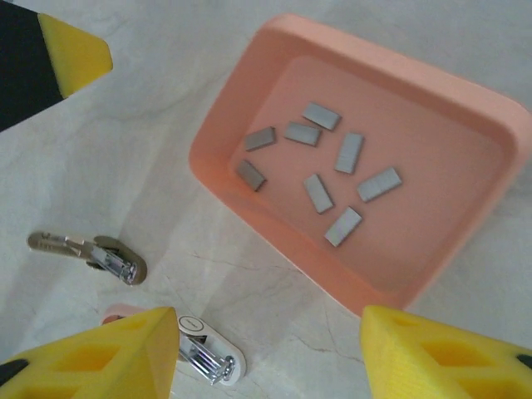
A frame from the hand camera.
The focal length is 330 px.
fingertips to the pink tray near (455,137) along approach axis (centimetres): 12.5
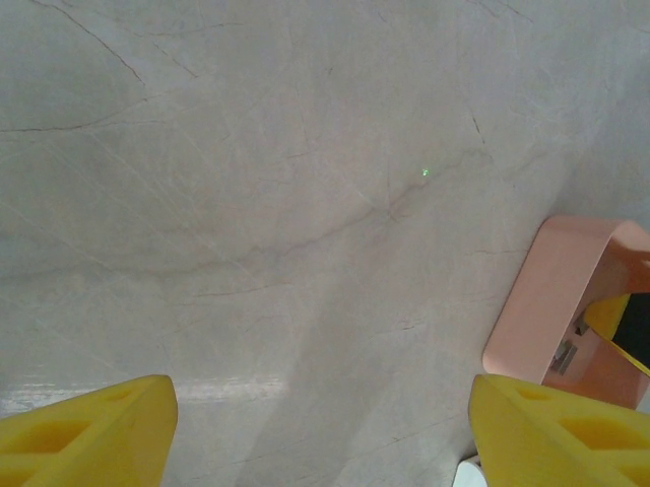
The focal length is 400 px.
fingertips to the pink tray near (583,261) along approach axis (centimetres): 13.5
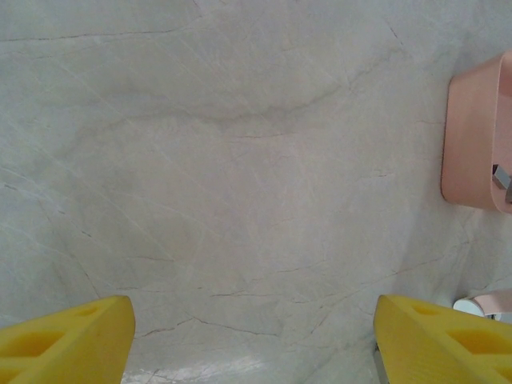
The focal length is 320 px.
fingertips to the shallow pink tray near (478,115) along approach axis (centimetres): 17.8
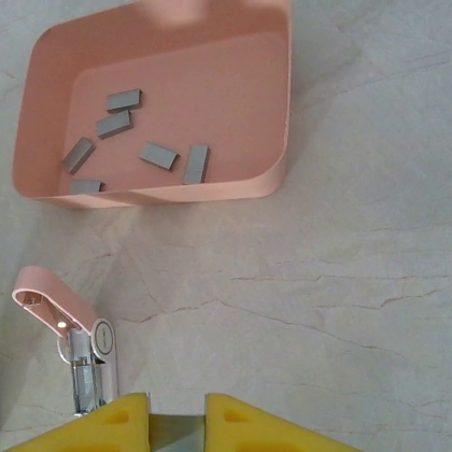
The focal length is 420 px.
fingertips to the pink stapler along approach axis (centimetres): 14.7
